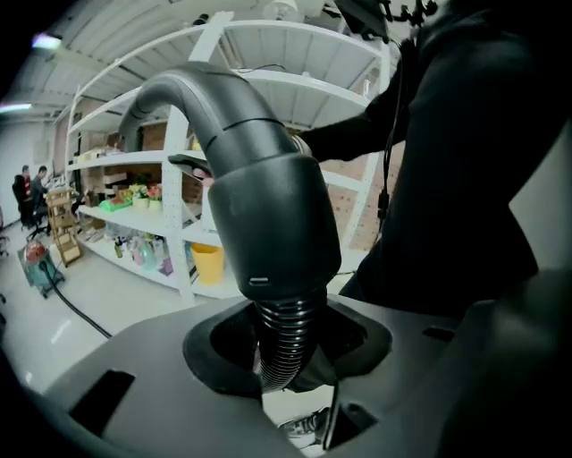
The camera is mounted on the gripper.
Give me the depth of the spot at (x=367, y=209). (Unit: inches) The spot at (x=367, y=209) sits about 57 inches away.
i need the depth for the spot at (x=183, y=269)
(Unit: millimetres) The depth is 736 millimetres.
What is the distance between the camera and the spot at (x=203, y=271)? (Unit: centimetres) That's 79 centimetres.
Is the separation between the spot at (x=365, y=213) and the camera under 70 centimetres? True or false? False.
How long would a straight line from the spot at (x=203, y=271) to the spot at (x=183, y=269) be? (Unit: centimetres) They're about 13 centimetres apart.
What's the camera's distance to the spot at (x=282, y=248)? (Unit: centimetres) Approximately 6 centimetres.
